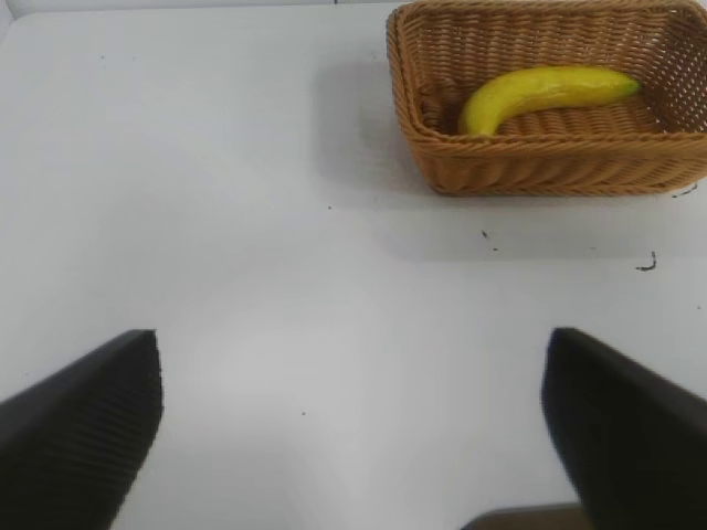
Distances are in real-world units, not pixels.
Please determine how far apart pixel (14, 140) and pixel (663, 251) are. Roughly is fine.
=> ~57 centimetres.
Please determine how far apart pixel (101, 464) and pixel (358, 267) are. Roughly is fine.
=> ~35 centimetres.
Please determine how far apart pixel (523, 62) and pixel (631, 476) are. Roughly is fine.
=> ~52 centimetres.
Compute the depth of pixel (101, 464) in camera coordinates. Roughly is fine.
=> ~10 centimetres.
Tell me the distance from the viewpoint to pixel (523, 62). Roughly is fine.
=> ~55 centimetres.
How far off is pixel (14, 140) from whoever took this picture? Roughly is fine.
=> ~52 centimetres.
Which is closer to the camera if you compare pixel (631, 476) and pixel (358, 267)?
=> Pixel (631, 476).
